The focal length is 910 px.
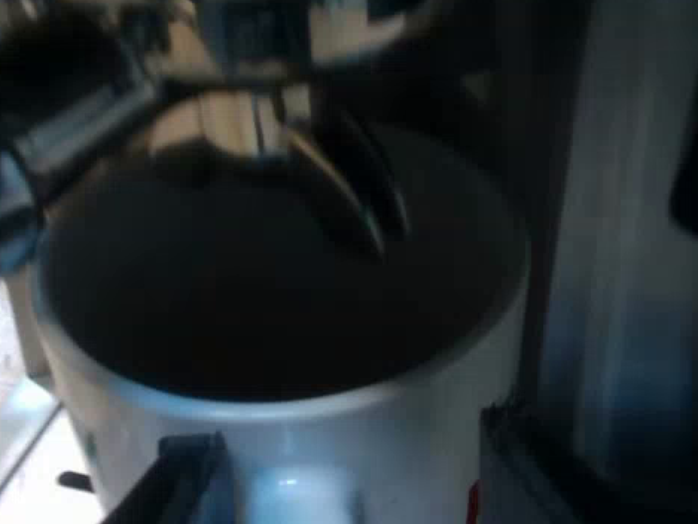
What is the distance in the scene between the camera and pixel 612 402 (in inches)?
8.32

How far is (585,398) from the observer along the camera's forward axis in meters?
0.213

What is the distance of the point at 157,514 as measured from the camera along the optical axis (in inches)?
3.76

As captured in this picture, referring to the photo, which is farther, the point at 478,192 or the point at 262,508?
the point at 478,192

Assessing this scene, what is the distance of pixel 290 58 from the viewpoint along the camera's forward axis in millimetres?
108

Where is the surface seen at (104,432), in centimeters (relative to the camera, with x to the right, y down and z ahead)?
(-3.7, 2.6, 13.7)

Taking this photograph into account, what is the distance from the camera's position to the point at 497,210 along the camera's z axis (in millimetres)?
163

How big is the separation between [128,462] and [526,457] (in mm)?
63

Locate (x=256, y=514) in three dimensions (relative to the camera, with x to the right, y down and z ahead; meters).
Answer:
(-0.013, 0.035, 0.125)

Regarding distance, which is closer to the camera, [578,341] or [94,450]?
[94,450]

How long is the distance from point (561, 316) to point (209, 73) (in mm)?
118

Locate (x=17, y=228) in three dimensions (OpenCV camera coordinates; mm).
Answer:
(-34, -3, 94)

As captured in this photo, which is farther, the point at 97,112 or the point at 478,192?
the point at 478,192

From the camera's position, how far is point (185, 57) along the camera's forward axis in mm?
106

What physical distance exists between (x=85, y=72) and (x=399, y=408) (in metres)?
0.063

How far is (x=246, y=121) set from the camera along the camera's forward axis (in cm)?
12.4

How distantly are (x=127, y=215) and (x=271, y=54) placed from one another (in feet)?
0.230

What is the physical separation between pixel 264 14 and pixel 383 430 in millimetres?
62

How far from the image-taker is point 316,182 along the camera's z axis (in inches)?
5.33

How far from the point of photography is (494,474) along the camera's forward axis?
0.379 ft

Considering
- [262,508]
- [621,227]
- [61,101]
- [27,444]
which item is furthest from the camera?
[27,444]

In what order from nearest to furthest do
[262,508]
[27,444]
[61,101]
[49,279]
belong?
1. [61,101]
2. [262,508]
3. [49,279]
4. [27,444]
